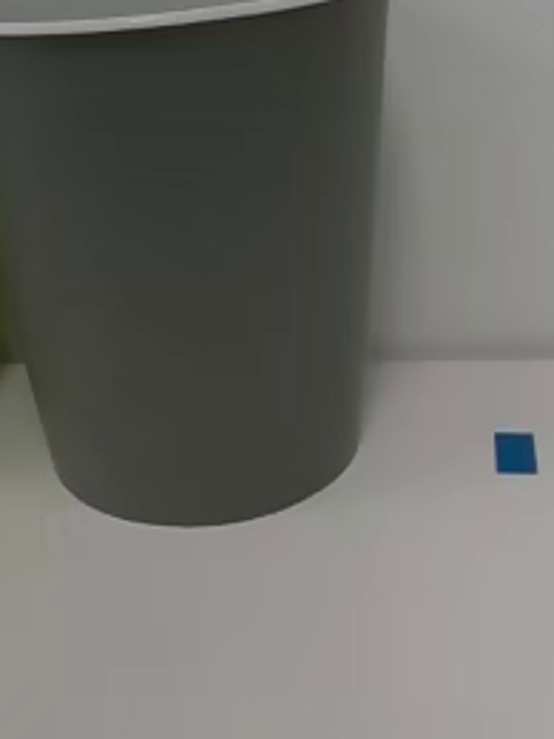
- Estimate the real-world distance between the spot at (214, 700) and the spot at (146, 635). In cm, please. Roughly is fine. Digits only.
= 5
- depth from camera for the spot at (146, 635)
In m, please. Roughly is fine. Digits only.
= 0.45
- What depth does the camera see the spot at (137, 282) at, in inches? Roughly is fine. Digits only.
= 18
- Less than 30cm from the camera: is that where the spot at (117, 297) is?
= No
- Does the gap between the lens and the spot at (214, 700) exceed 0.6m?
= No
